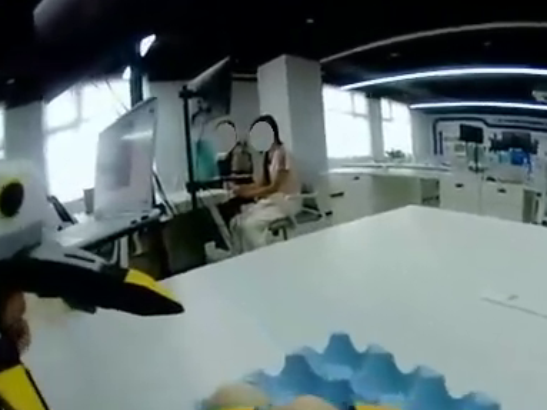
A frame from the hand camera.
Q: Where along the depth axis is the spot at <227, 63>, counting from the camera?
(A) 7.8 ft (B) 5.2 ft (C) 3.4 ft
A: (B)
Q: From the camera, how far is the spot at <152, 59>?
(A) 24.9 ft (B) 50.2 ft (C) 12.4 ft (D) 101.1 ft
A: (C)
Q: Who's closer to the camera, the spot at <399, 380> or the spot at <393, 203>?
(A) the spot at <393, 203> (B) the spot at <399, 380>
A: (B)
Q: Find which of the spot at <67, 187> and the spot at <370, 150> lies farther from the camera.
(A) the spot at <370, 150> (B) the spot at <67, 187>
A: (A)
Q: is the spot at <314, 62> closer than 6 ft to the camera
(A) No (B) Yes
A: (A)
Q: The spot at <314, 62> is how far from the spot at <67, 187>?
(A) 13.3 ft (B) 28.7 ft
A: (A)
